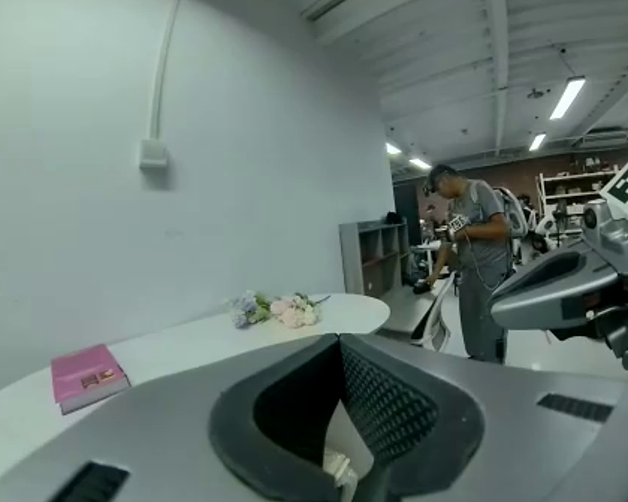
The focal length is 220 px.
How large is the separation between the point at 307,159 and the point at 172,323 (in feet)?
3.200

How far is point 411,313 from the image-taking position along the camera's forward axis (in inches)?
53.02

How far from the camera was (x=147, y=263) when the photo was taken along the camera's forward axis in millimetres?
638

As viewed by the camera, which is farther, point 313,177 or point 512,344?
point 512,344

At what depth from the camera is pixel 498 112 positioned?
7.117 ft

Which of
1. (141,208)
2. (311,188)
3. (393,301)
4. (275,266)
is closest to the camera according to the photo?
(141,208)

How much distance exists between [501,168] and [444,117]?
2244 mm

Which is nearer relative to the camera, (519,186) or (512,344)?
(512,344)

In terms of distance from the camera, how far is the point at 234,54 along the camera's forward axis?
0.785m

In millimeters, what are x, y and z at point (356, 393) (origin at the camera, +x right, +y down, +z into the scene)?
(17, 61, 87)

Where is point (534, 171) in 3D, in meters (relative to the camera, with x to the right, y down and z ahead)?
(4.687, -1.616, 3.288)

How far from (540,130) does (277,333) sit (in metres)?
5.359

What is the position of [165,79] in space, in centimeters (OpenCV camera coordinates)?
(-55.8, -59.6, 60.7)

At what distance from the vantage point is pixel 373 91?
1.788m

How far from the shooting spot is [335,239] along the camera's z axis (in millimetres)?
1342

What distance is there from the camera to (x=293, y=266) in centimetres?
109.5

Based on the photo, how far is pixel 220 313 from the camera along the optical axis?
820 millimetres

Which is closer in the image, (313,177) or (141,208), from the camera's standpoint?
(141,208)

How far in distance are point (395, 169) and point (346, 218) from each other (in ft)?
10.184

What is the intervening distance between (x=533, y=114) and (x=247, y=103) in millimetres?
4397

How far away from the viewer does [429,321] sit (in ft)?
4.009

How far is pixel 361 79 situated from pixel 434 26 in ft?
2.629

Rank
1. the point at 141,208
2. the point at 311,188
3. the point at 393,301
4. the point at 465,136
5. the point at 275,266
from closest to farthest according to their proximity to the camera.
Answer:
the point at 141,208, the point at 275,266, the point at 311,188, the point at 393,301, the point at 465,136
